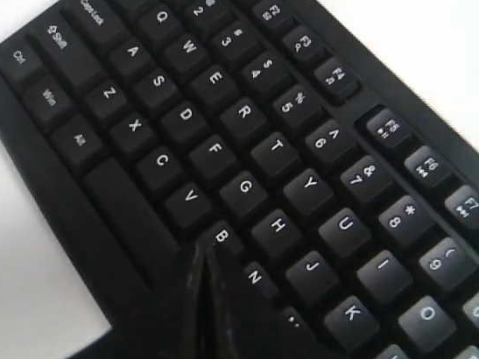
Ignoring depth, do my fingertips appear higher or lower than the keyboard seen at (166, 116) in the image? Lower
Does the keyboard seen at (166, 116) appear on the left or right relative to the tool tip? Left
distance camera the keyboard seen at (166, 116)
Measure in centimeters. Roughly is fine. 17 cm
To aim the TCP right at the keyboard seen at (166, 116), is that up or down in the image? Up
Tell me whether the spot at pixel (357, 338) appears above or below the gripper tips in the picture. Below
